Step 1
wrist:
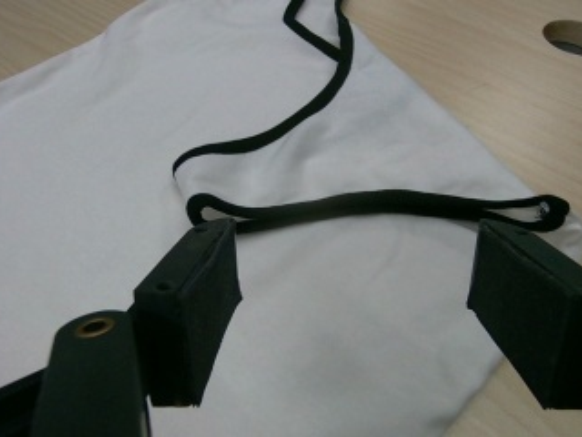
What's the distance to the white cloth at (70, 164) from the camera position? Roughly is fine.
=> 23 centimeters or so.
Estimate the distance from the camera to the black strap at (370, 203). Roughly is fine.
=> It's 20 centimeters away.
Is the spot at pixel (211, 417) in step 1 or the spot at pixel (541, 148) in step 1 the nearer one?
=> The spot at pixel (211, 417) in step 1 is the nearer one.
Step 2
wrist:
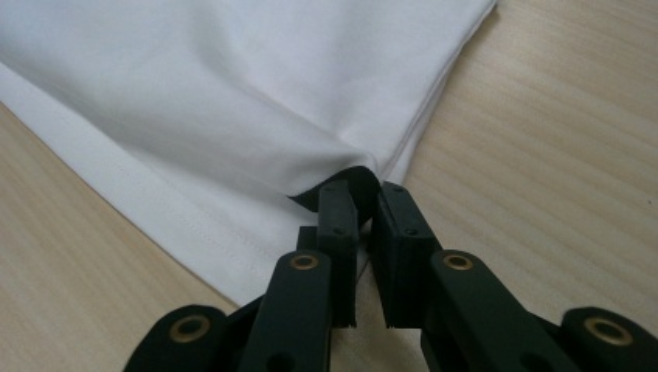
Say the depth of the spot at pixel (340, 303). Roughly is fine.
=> About 8 centimeters from the camera.
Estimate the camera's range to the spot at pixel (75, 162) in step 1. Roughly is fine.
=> Somewhere near 23 centimeters.
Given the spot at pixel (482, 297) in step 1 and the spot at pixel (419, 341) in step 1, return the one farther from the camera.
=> Looks like the spot at pixel (419, 341) in step 1.
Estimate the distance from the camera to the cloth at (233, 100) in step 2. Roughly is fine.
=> Around 12 centimeters.
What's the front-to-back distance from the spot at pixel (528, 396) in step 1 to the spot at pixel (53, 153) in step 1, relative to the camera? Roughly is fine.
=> Estimated 9 centimeters.
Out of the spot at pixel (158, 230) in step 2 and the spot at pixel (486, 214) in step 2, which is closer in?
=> The spot at pixel (158, 230) in step 2 is the nearer one.
